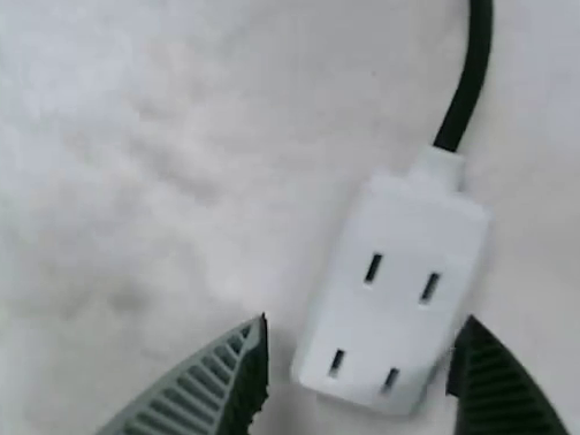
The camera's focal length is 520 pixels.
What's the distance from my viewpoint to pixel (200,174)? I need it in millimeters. about 131 mm
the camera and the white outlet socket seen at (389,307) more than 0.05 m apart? yes
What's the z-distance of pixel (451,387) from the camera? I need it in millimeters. about 112 mm
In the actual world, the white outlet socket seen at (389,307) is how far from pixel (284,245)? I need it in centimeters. about 3 cm
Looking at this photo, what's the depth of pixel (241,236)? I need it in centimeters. about 13 cm
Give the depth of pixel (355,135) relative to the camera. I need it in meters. about 0.12 m
